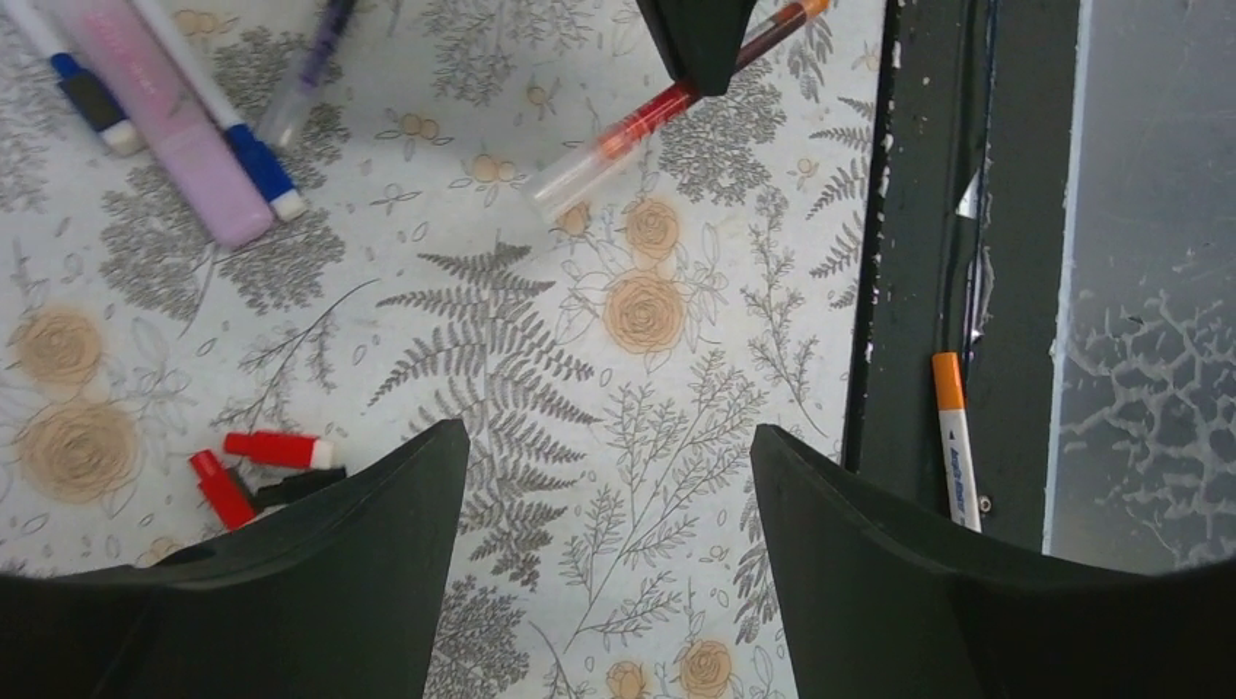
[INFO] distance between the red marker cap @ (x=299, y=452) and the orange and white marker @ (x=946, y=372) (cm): 31.3
